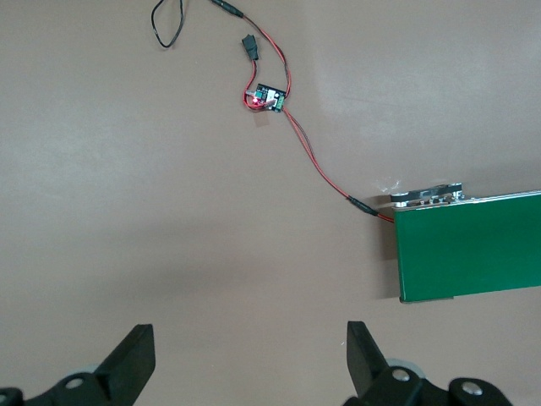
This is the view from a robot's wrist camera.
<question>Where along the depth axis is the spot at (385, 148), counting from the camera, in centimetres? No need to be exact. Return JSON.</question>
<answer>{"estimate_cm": 56}</answer>
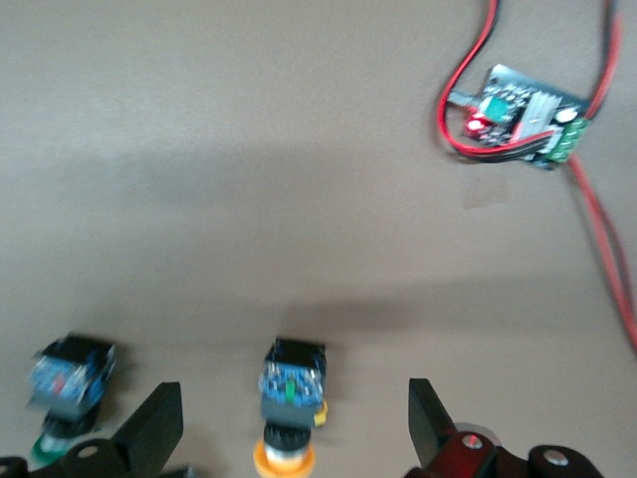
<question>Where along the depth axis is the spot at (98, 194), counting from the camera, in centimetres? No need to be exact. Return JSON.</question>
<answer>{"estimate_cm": 23}</answer>
